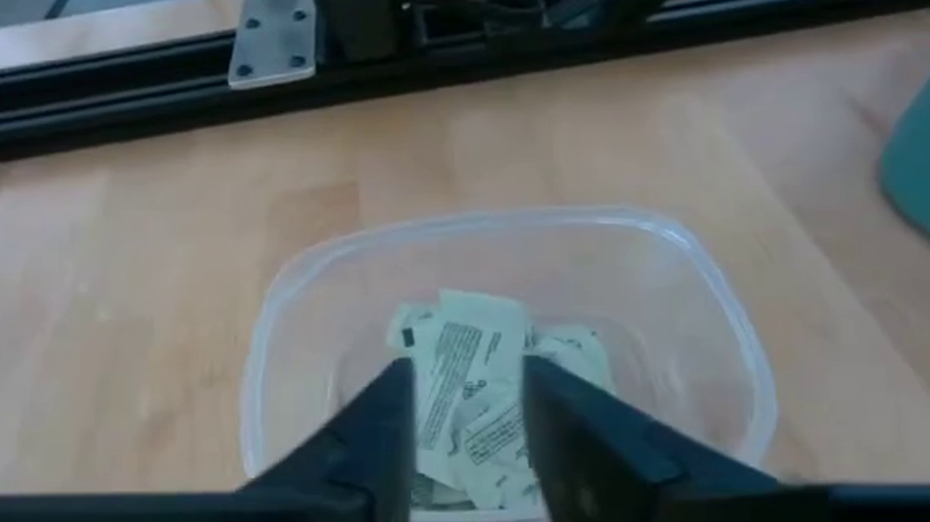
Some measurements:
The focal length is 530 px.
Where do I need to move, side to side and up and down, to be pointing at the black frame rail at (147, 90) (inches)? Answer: left by 6.8 inches, up by 2.2 inches
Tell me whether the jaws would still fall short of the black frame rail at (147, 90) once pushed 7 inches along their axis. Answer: yes
